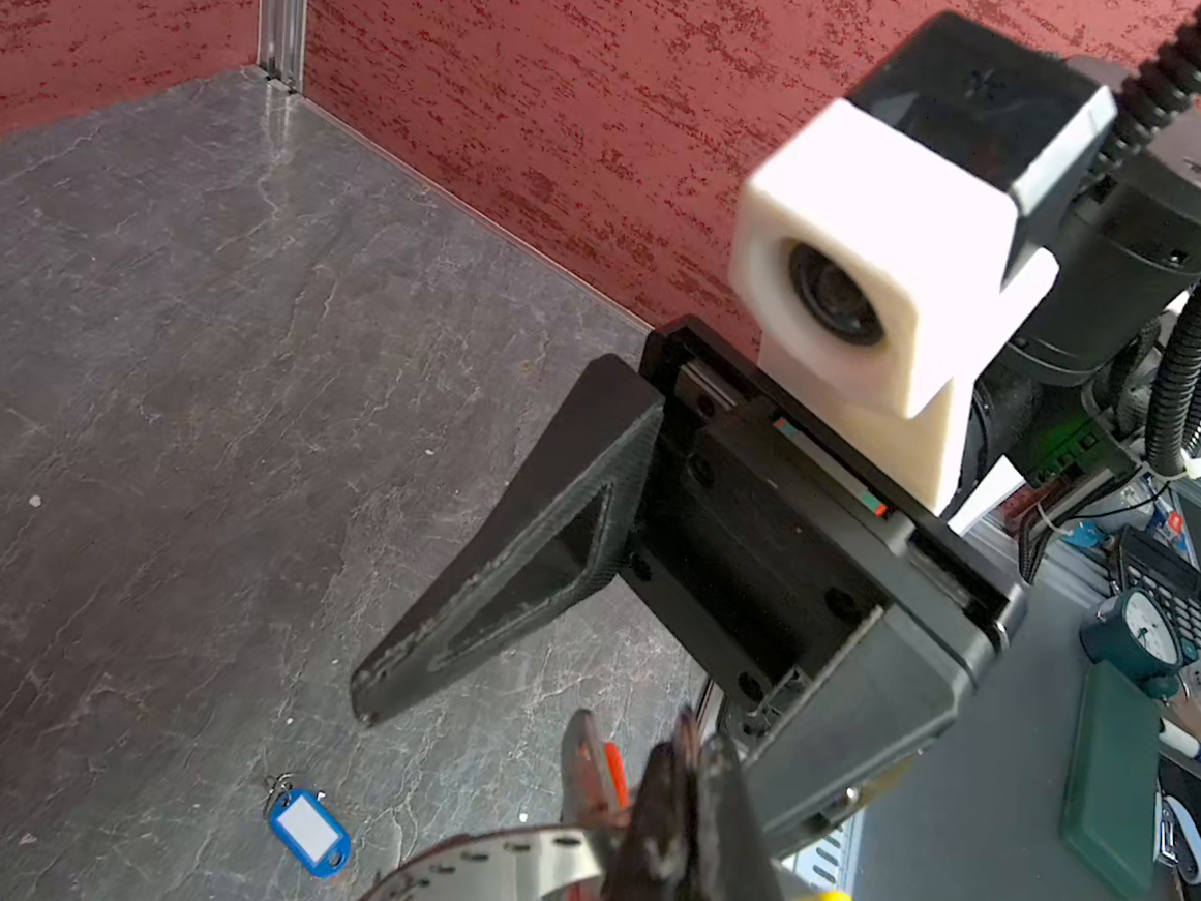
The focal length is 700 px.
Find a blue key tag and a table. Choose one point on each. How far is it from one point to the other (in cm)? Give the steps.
Blue key tag: at (307, 831), depth ≈ 37.5 cm
Table: at (28, 407), depth ≈ 45.5 cm
Offset across the image ≈ 30.9 cm
Depth offset = 45.5 − 37.5 = 8.0 cm
Straight-line distance = √(offset across the image² + depth offset²) = √(30.9² + 8.0²) = 31.9 cm
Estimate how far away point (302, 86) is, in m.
0.849
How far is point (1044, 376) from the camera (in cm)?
18.8
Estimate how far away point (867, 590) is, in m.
0.137
